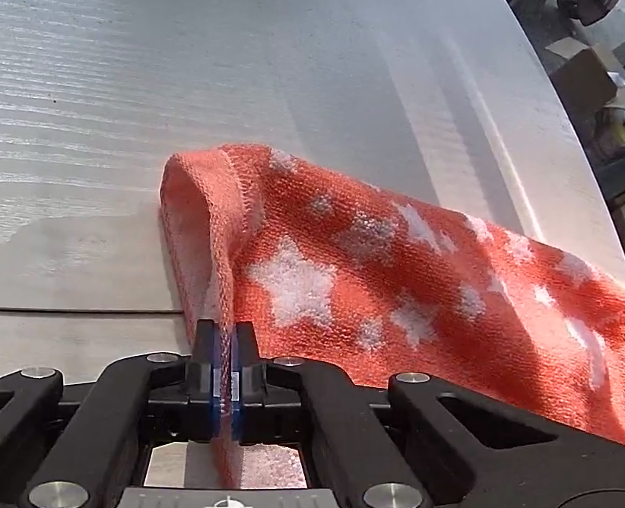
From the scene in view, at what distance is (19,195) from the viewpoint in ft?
0.501

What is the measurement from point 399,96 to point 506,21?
0.658ft

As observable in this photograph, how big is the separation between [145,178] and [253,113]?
0.189 ft

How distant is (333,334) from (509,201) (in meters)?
0.156

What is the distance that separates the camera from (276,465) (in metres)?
0.156

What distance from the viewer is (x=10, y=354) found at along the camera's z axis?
136 mm

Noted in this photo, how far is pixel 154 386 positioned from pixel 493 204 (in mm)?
222

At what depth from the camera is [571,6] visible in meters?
2.467

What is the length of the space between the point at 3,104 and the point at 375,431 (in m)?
0.152

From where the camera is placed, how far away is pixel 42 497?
2.31 inches

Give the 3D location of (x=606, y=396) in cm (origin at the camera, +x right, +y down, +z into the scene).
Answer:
(12.1, 5.9, 20.6)

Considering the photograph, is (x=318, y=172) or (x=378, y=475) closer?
(x=378, y=475)

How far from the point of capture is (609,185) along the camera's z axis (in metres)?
1.816

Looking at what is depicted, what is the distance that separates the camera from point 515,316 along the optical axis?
20.9 cm

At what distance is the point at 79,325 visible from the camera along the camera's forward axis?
0.490 feet

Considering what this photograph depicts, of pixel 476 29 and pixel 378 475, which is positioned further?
pixel 476 29

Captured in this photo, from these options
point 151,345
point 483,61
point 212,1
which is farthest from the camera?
point 483,61

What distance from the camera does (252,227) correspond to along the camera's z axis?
17.7 centimetres

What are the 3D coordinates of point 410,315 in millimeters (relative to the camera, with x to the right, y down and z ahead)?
(36, 23, 205)

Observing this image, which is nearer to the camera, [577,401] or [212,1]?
[577,401]

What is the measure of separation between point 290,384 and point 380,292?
0.329 feet

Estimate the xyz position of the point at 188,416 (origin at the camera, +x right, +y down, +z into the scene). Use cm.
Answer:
(-2.2, 3.0, 9.9)

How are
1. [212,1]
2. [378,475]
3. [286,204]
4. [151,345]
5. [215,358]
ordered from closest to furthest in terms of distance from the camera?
[378,475]
[215,358]
[151,345]
[286,204]
[212,1]
